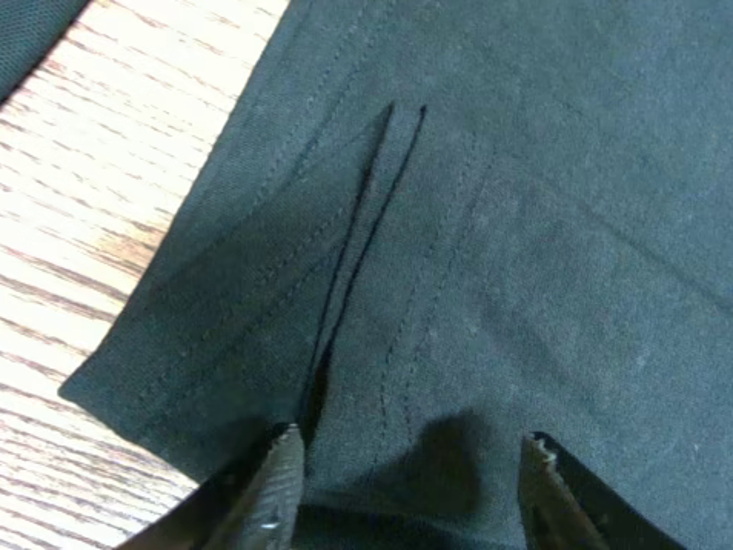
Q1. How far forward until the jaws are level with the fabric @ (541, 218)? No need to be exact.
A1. Approximately 6 centimeters

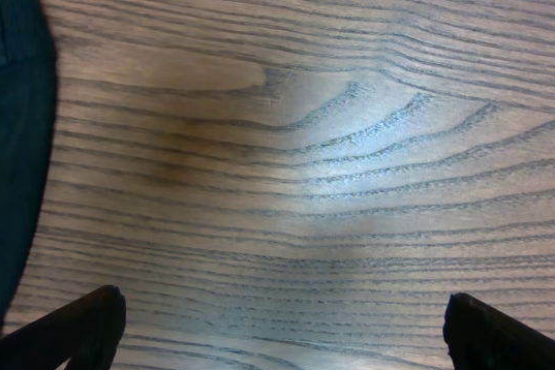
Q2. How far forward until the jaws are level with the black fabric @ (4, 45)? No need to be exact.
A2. Approximately 7 centimeters

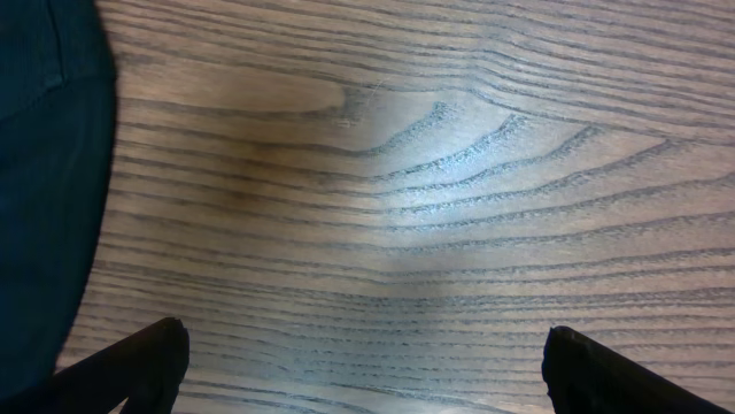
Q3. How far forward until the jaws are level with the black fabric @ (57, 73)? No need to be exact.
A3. Approximately 7 centimeters

